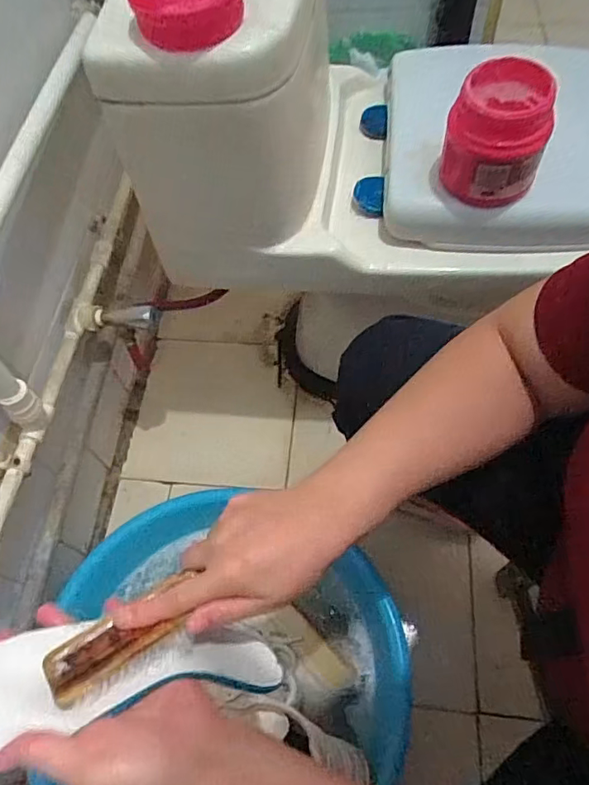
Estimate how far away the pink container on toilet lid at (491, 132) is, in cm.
55.3
